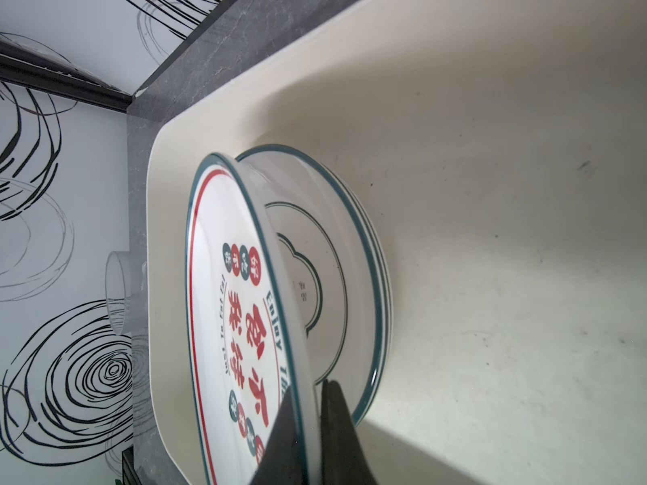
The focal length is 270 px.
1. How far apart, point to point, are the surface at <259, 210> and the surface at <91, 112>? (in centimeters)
69.2 centimeters.
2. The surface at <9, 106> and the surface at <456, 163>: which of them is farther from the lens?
The surface at <9, 106>.
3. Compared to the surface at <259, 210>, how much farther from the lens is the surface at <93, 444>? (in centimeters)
48.4 centimeters.
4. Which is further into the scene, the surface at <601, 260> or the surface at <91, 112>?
The surface at <91, 112>.
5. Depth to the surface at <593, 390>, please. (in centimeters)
11.4 centimeters.
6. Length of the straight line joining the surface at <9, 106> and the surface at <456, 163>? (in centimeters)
72.4 centimeters.
